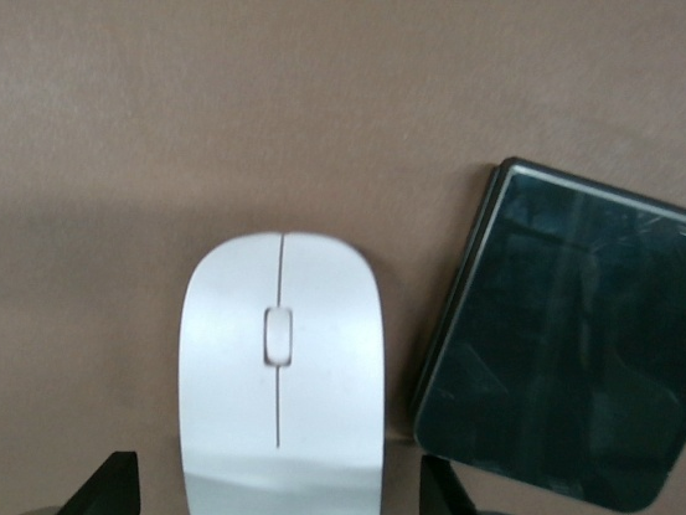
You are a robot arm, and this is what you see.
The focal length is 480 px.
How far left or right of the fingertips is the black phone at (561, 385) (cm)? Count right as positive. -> 7.7
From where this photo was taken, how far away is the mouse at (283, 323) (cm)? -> 12.2
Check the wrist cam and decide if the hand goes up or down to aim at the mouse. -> up
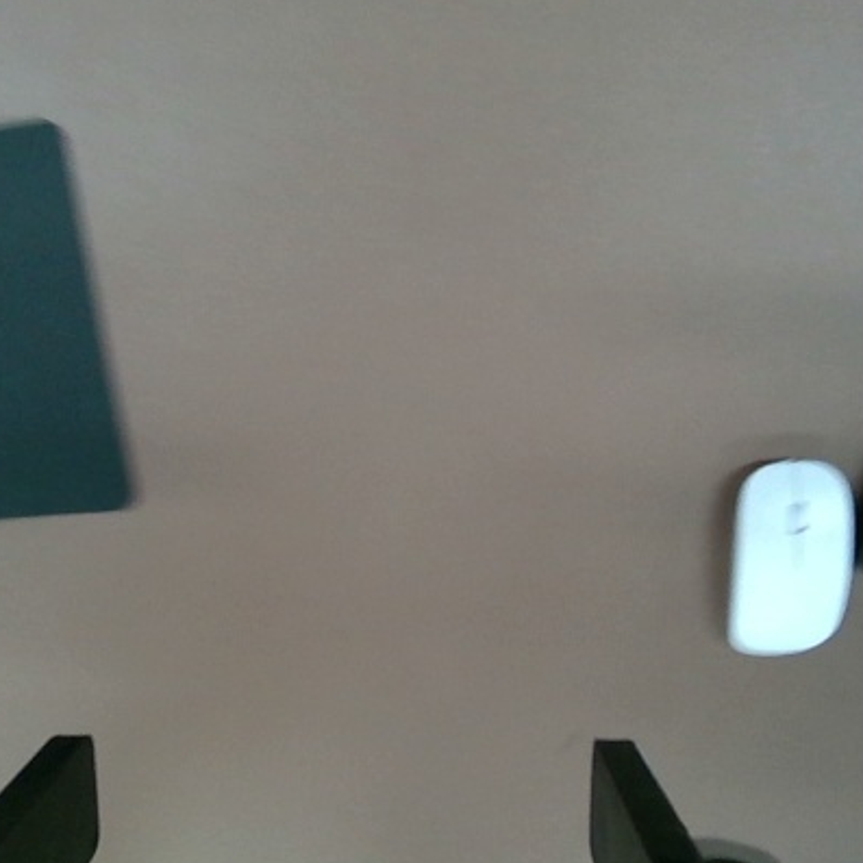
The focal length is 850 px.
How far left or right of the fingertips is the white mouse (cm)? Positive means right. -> 21.6
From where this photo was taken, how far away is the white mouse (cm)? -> 43.7
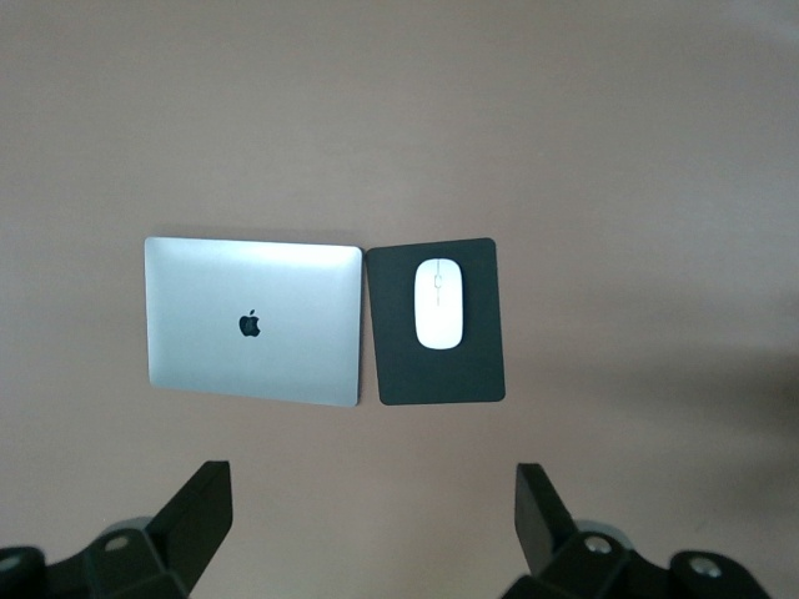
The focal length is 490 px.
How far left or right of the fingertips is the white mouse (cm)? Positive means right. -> 5.4
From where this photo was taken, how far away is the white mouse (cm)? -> 59.0
